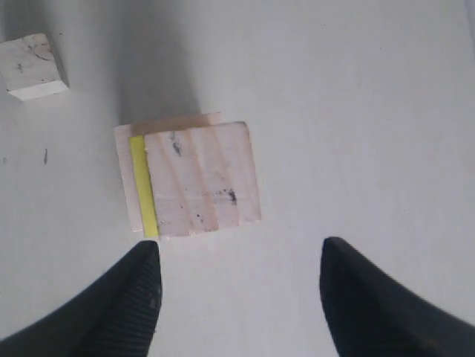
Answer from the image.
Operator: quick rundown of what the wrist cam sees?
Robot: A pale, squarish wood-like piece with a yellow strip along its left side sits on a plain light surface. A smaller pale block is near the top-left corner. Two dark gripper fingertips poke in at the bottom, and the right side of the surface is empty.
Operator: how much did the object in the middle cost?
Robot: Can't tell its price from a photo.
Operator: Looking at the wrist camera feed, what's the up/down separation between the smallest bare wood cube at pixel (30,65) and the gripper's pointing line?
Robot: up: 4.3 centimeters
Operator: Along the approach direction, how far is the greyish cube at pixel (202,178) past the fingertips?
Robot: 6.4 centimeters
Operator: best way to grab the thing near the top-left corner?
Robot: Gently pinch its opposite sides
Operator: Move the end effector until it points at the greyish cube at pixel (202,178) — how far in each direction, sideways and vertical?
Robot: left: 1.8 centimeters / up: 0.5 centimeters
